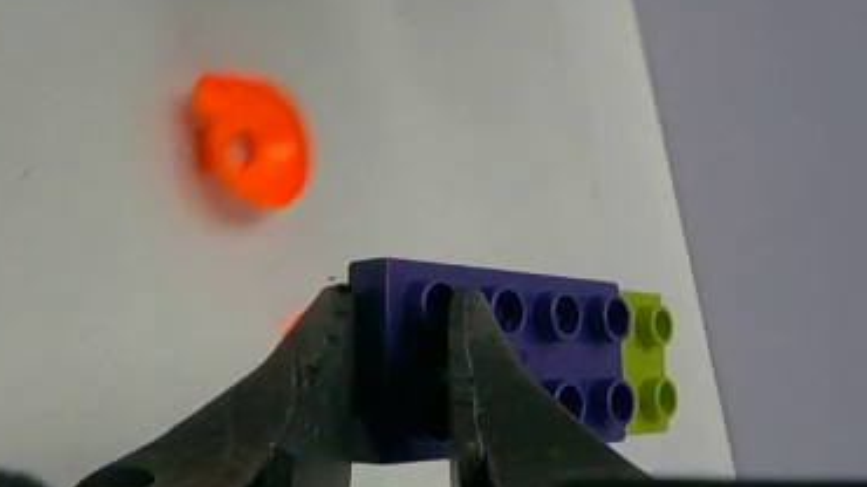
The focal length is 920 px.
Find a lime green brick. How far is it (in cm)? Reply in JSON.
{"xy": [643, 352], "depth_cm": 19.7}
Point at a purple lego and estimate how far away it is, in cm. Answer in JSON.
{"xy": [565, 326], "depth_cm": 17.2}
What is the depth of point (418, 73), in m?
0.442
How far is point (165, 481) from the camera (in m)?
0.074
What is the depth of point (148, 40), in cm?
31.1
